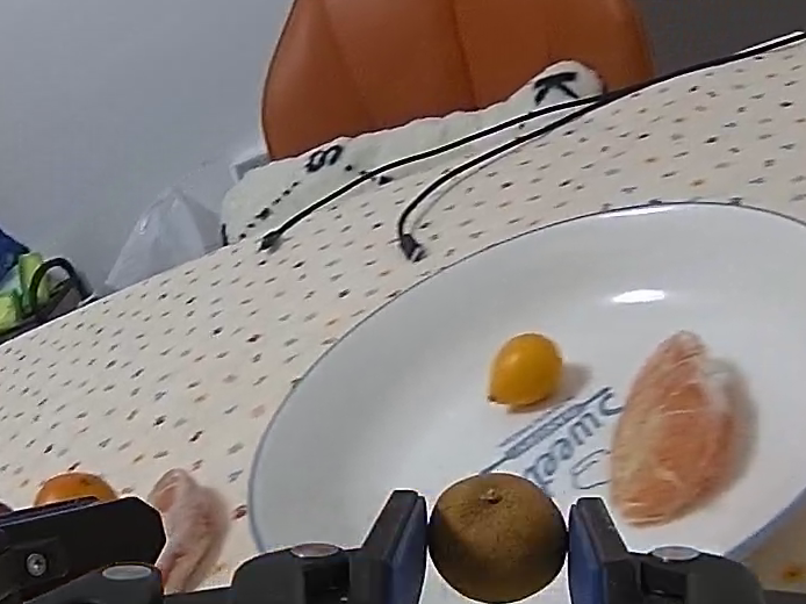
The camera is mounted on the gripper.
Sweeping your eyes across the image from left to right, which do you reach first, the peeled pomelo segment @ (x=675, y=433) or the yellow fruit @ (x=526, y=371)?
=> The yellow fruit
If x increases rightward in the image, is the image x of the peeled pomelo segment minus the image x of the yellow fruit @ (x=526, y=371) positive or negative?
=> Positive
